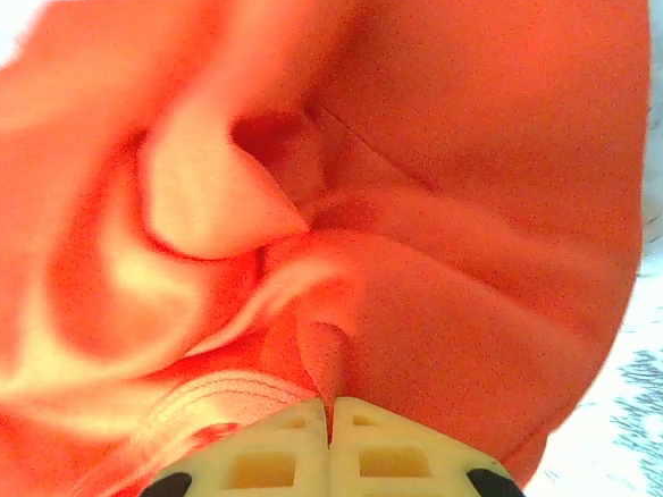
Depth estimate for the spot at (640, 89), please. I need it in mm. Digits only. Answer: 162
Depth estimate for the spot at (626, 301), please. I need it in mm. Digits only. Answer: 156
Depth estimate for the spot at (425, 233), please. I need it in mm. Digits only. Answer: 163
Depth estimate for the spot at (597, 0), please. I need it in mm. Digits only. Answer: 169
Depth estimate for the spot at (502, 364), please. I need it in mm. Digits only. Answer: 142
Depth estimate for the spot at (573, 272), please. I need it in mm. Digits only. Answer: 156
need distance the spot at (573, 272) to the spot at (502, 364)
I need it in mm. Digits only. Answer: 44
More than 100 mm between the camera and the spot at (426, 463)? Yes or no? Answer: No.
